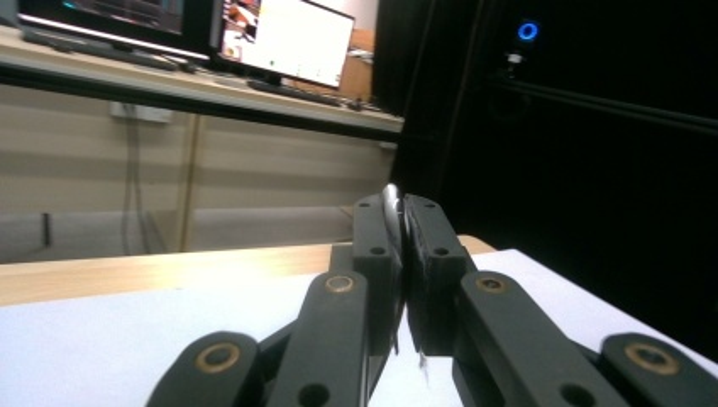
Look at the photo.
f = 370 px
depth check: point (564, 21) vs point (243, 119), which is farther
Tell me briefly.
It would be point (564, 21).

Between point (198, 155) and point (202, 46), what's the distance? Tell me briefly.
Somewhere around 47 cm.

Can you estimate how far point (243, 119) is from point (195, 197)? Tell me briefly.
Looks like 50 cm.

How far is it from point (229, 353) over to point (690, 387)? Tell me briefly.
Somewhere around 7 cm.

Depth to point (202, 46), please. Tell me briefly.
It's roughly 146 cm from the lens.

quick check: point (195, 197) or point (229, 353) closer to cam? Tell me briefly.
That would be point (229, 353).

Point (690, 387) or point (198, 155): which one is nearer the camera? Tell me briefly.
Pretty sure it's point (690, 387).

